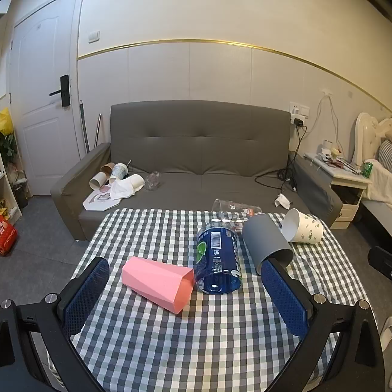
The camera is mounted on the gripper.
What is the depth value of the spot at (119,102) in centimeters? Reply in plain English. Answer: It's about 105.8 cm away.
Range to the checkered table seen at (192,347) in centimeters? Reply in plain English. Answer: The checkered table seen at (192,347) sits about 18.5 cm away.
What distance separates the spot at (211,175) from the camera in centimeters? Reply in plain English. Answer: Approximately 111.6 cm.
Report the depth value at the spot at (249,115). In centimeters, please. Reply in plain English. Answer: 102.7 cm from the camera.
Range to the pink faceted cup seen at (158,279) in centimeters? Reply in plain English. Answer: Depth: 22.0 cm.
Does the white leaf-print paper cup seen at (303,226) appear closer to the camera than the grey sofa seen at (201,157) in this picture? Write 1 for yes and 0 for no. Answer: 1
Find which of the spot at (237,80) and the grey cup seen at (265,244) lies farther from the camera. Reply in plain English. Answer: The farther one is the spot at (237,80).
Looking at this photo, is the spot at (213,362) or the spot at (39,229) farther from where the picture was taken? Reply in plain English. Answer: The spot at (39,229) is further away.
